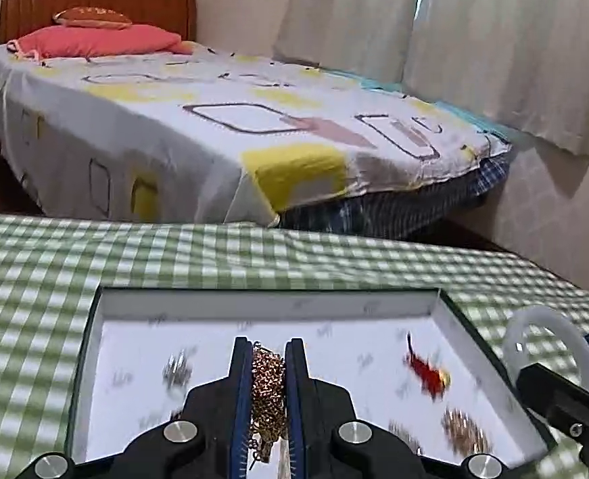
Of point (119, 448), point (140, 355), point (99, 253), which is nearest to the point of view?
point (119, 448)

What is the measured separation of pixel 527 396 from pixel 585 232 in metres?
1.72

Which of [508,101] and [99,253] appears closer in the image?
[99,253]

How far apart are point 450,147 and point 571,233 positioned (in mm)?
766

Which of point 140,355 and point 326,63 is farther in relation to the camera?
point 326,63

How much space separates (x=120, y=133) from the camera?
2.350 ft

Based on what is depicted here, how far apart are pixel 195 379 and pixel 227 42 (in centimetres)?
260.5

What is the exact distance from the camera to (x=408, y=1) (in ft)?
5.29

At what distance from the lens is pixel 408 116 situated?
1307 millimetres

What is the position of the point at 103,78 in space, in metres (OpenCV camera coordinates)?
(-0.541, -0.465, 1.042)

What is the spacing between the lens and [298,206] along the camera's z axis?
25.35 inches

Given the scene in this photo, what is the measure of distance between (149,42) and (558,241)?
2165mm

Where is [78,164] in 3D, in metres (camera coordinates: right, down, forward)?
(-0.487, -0.175, 0.847)

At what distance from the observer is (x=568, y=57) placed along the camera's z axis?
1243 millimetres

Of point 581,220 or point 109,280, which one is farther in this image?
point 581,220

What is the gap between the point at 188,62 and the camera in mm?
1656

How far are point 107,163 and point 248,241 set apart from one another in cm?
43.2

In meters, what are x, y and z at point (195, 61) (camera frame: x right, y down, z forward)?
(-0.428, -0.790, 1.695)

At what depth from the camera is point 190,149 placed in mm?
603

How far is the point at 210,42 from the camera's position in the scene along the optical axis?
2.56 metres

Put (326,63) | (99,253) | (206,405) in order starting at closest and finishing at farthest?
(206,405) → (99,253) → (326,63)

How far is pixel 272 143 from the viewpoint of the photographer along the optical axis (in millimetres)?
649

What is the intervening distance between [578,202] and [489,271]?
1.23 meters
